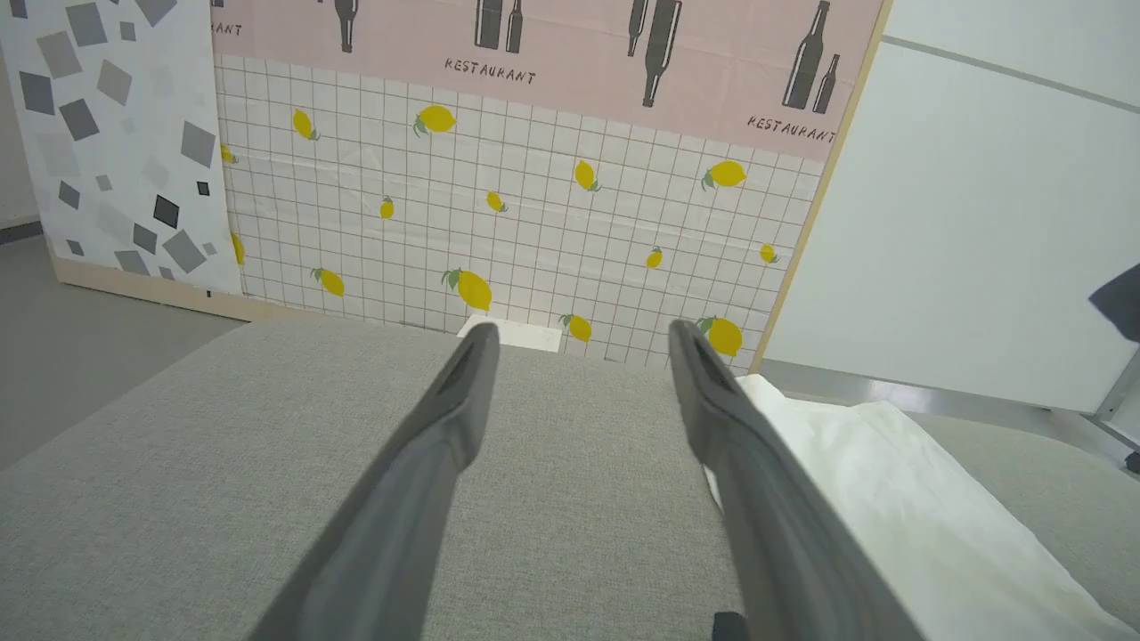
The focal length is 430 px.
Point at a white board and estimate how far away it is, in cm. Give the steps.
Position in the image: (975, 230)
Edges: (940, 387), (1020, 80)
Size in the image = √((1020 − 940)² + (387 − 80)²) = 317 px
Real size ≈ 78.3 cm
Distance from the camera = focal length × real size ÷ size in the image = 430 × 78.3 ÷ 317 = 106.2 cm
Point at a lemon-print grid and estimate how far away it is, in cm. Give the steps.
Position in the image: (559, 250)
Edges: (226, 175), (785, 268)
Size in the image = √((785 − 226)² + (268 − 175)²) = 567 px
Real size ≈ 126.8 cm
Distance from the camera = focal length × real size ÷ size in the image = 430 × 126.8 ÷ 567 = 96.2 cm
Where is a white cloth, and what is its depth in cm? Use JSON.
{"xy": [980, 581], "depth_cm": 29.4}
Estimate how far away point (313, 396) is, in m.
0.377
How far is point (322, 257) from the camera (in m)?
1.030
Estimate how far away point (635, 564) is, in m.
0.273
